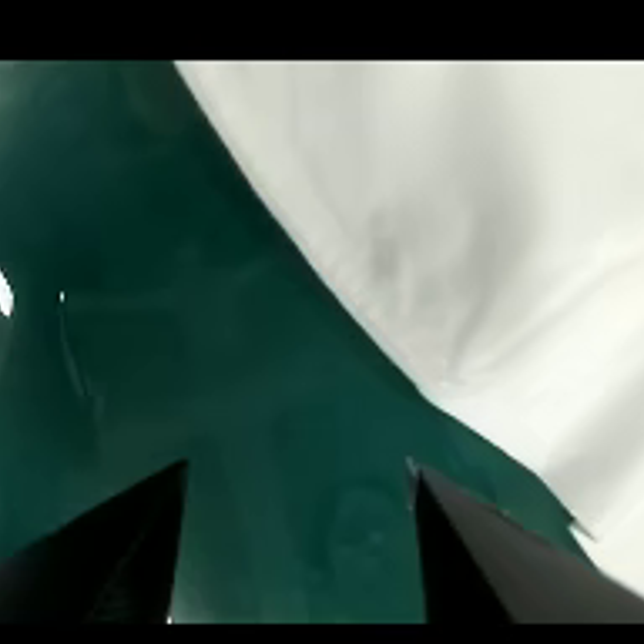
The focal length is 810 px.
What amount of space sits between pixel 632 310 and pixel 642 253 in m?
0.018

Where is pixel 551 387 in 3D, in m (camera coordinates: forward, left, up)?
(0.249, -0.071, -0.020)

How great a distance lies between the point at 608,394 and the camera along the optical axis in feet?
0.843

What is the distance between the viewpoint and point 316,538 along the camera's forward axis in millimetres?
249

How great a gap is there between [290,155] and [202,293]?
0.134 feet

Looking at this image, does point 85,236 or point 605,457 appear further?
point 605,457

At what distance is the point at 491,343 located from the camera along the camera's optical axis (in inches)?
9.28

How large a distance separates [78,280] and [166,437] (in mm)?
51

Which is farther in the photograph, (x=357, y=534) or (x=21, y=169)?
(x=357, y=534)

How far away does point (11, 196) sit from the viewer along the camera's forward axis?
182mm

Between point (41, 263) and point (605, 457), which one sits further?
point (605, 457)

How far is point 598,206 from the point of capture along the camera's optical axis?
0.226 metres

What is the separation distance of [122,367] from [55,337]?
1.9 centimetres

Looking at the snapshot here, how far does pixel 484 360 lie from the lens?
9.35 inches

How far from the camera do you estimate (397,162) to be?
0.205 metres

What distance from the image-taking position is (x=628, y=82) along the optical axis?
0.698 ft

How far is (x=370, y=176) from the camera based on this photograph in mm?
204

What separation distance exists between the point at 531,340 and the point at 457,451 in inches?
1.63

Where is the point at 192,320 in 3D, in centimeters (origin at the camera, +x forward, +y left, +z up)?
(20.7, 3.3, 0.0)

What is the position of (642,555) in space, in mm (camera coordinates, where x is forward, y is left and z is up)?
(295, -118, -86)
